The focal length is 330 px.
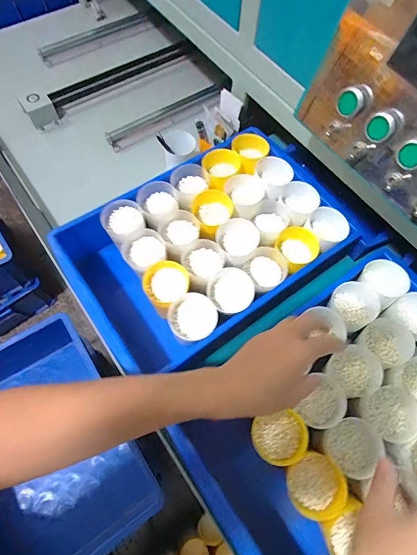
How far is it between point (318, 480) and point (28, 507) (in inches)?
26.58

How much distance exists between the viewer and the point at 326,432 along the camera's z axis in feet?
1.35

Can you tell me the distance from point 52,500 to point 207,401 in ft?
2.29

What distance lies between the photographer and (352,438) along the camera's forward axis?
0.41 m

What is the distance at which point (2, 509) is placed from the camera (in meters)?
0.73

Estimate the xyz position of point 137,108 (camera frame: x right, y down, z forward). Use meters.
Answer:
(-0.187, -0.446, 0.879)

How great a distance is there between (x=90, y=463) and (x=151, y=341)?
40.7cm

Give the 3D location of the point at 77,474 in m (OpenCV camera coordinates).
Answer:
(-0.304, 0.458, 0.774)

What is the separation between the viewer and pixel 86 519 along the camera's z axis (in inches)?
29.51

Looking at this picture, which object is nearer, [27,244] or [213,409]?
[213,409]

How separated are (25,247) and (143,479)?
1141 millimetres

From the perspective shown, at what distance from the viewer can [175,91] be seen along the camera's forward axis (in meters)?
0.89

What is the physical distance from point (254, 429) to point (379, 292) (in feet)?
0.88

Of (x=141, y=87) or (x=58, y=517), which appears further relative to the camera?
(x=141, y=87)

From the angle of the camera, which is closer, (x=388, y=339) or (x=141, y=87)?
(x=388, y=339)

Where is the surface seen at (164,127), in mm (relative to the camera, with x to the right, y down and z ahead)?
(-106, -366, 810)

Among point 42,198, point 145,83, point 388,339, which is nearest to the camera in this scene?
point 388,339

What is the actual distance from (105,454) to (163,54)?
1.00m

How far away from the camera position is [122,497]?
0.78 meters

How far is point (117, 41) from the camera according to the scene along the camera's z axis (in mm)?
901

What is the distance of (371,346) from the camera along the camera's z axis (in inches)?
18.55

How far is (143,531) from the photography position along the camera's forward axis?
2.852 ft

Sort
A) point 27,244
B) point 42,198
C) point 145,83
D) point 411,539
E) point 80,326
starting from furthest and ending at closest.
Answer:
1. point 27,244
2. point 80,326
3. point 42,198
4. point 145,83
5. point 411,539
